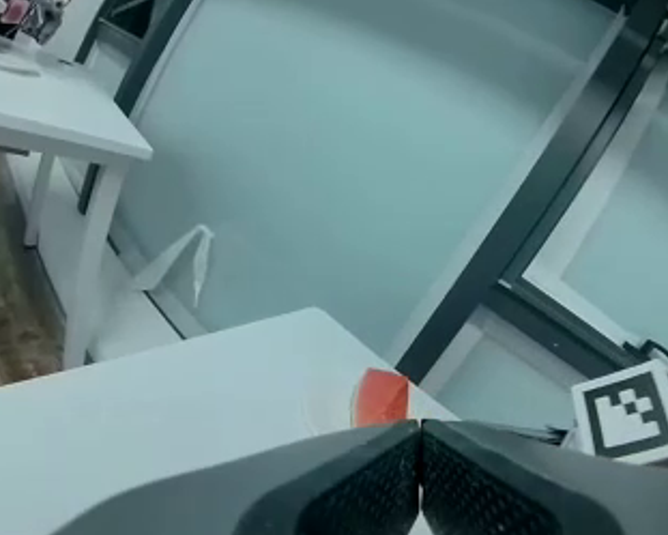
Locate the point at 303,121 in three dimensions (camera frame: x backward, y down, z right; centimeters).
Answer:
(-95.3, -44.3, -10.4)

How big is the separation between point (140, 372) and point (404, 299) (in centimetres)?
67.9

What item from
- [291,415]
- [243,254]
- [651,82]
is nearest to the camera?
[291,415]

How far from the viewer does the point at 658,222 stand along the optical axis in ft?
1.708

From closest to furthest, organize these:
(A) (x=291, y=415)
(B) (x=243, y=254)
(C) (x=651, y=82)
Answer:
(A) (x=291, y=415) → (C) (x=651, y=82) → (B) (x=243, y=254)

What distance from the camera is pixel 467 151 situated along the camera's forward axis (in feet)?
2.404

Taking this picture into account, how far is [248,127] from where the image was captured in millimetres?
1060

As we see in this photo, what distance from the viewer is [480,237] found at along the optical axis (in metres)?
0.729

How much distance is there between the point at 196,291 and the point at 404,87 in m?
0.991

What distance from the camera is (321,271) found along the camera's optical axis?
0.956 metres

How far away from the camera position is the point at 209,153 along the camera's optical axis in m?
1.153

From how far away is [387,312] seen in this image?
0.866 meters

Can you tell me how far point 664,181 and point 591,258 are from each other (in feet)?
0.908

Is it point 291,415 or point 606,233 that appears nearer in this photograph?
point 291,415

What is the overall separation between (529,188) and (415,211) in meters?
0.298

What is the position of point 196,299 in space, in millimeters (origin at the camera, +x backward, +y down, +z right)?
(-1216, 120, -515)

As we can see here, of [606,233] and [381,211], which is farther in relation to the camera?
[381,211]

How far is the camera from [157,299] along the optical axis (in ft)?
4.346

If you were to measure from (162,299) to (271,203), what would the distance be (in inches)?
26.41

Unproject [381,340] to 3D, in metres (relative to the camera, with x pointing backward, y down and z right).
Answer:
(-0.882, 0.204, 0.127)

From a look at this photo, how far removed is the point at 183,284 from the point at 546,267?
1.227 m

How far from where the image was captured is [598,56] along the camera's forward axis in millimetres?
545
